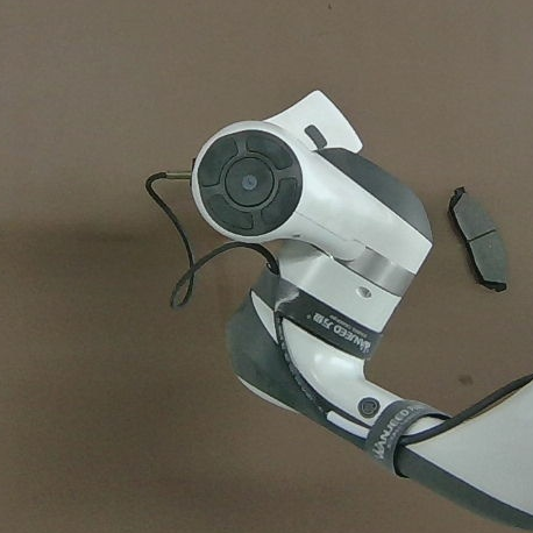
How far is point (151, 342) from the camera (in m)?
0.85
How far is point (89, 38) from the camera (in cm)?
89.4
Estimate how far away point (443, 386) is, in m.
0.85
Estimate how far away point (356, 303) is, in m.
0.55
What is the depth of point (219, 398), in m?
0.85
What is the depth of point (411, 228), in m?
0.56
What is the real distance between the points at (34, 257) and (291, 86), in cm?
33.5
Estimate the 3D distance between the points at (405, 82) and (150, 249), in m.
0.34
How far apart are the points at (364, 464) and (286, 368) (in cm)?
34.9
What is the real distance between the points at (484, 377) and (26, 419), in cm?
48.8
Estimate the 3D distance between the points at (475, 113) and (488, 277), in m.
0.18
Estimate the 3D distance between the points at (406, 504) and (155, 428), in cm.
27.4
